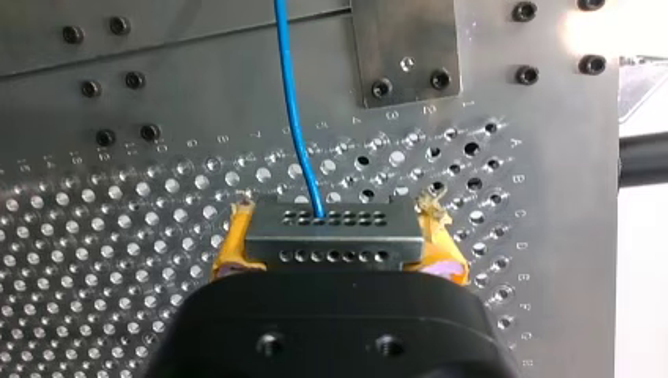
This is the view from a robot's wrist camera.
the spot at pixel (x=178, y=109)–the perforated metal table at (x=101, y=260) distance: 123 mm.
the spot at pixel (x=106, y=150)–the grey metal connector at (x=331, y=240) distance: 236 mm.
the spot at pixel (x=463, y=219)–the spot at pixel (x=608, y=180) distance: 82 mm.
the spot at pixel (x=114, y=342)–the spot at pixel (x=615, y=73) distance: 361 mm.
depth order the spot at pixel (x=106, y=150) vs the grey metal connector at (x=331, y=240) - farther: The spot at pixel (x=106, y=150).
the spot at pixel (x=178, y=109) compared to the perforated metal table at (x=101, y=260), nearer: The spot at pixel (x=178, y=109).
